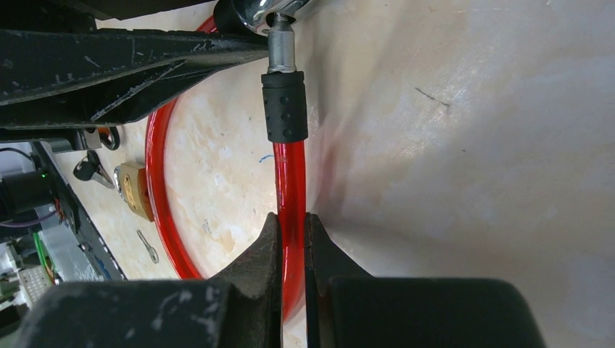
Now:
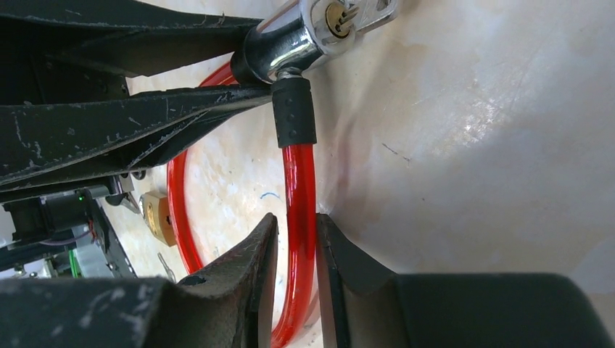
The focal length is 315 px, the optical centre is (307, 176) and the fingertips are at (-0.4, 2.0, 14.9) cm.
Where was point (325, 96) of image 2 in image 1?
[345, 34]
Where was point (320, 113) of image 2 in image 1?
[339, 54]
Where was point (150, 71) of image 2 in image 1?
[123, 13]
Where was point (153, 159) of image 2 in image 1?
[123, 116]
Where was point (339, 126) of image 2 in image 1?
[361, 71]
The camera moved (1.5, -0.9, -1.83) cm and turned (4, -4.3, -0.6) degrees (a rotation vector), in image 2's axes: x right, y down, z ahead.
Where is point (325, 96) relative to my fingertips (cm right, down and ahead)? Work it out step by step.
In image 1: (345, 34)
Lens distortion: small
Without the rotation = (345, 34) rotated by (-4, 4.3, 0.6) degrees = (369, 59)
Shift in x = 369 - 325 = 44 px
Pixels from centre = 369 - 307 = 62 px
Depth = (focal length · move right - pixels from centre · move ahead) / shift = (315 · 1.5 - 62 · (-1.83)) / 44 = (472.5 - (-113.46)) / 44 = 585.96 / 44 = 13.3 cm
Right of the camera = (x - centre x) · depth / focal length = (325 - 307) · 13.3 / 315 = 0.8 cm
Down from the camera = (y - centre y) · depth / focal length = (96 - 176) · 13.3 / 315 = -3.4 cm
Offset = (right, down, depth) - fingertips = (0.8, -3.4, 13.3) - (-0.4, 2.0, 14.9) = (1.2, -5.4, -1.6) cm
Would closing now pinch that exact spot? no
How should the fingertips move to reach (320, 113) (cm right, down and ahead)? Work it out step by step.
In image 1: (339, 54)
Lens distortion: small
Without the rotation = (339, 54) rotated by (-4, 4.3, 0.6) degrees = (363, 78)
Shift in x = 363 - 320 = 43 px
Pixels from centre = 363 - 307 = 56 px
Depth = (focal length · move right - pixels from centre · move ahead) / shift = (315 · 1.5 - 56 · (-1.83)) / 43 = (472.5 - (-102.48)) / 43 = 574.98 / 43 = 13.4 cm
Right of the camera = (x - centre x) · depth / focal length = (320 - 307) · 13.4 / 315 = 0.6 cm
Down from the camera = (y - centre y) · depth / focal length = (113 - 176) · 13.4 / 315 = -2.7 cm
Offset = (right, down, depth) - fingertips = (0.6, -2.7, 13.4) - (-0.4, 2.0, 14.9) = (1.0, -4.7, -1.5) cm
Would closing now pinch that exact spot? no
